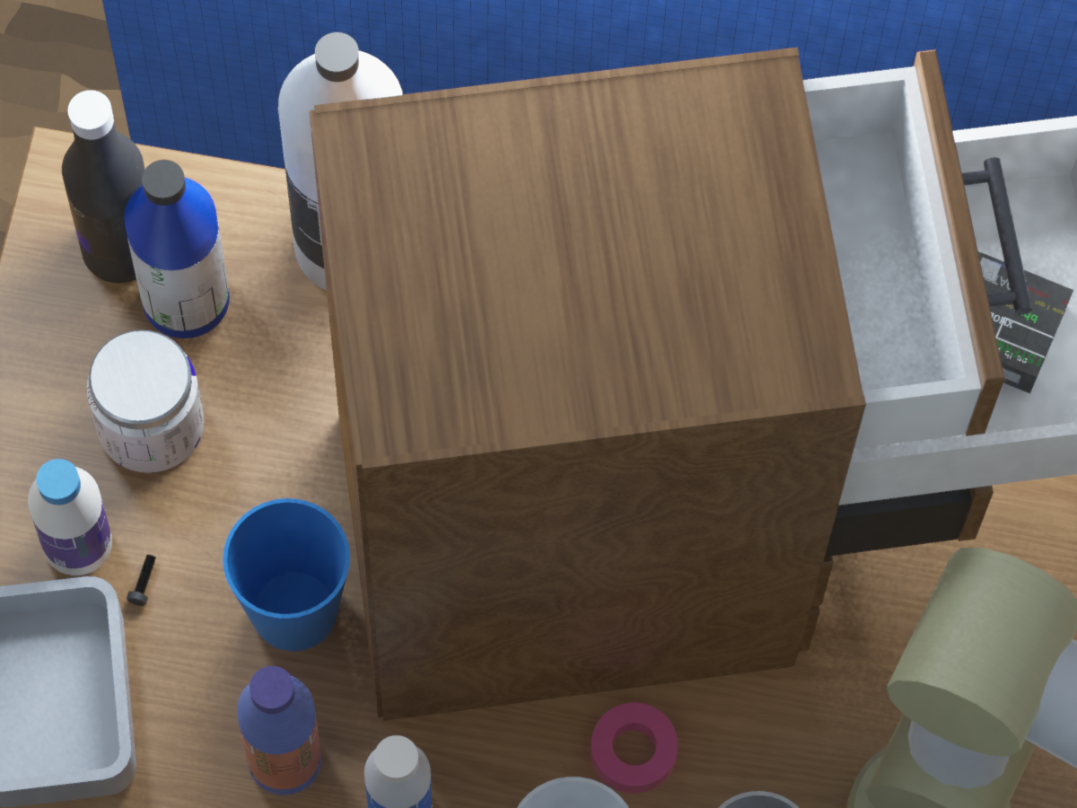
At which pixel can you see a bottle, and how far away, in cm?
(69, 518), 248.5 cm

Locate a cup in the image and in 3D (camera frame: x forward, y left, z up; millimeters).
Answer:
(288, 571), at (2575, 184, -123)

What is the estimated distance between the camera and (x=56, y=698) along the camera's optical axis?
8.330 feet

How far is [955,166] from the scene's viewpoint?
2.160m

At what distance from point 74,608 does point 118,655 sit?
73mm

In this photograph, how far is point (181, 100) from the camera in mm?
3101

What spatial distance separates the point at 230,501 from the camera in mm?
2602

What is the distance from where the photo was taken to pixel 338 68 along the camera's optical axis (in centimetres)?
239.0

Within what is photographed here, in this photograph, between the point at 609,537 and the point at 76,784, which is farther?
the point at 76,784

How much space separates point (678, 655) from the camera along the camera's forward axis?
249.7 cm

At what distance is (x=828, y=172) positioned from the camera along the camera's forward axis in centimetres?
225.7

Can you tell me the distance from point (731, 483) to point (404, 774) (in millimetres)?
361

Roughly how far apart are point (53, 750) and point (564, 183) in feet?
2.142

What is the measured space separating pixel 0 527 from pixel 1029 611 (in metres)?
0.838

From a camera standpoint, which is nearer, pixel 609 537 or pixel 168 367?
pixel 609 537

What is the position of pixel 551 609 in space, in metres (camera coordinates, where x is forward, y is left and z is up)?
(2.360, -0.009, -0.138)

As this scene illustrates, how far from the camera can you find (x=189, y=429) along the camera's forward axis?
8.438ft

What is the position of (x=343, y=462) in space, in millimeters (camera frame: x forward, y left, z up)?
(2615, 146, -44)
